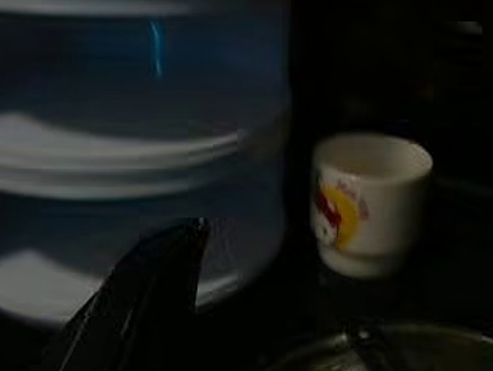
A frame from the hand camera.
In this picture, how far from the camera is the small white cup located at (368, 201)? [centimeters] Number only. 42.7
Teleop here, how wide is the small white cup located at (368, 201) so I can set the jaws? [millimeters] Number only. 80
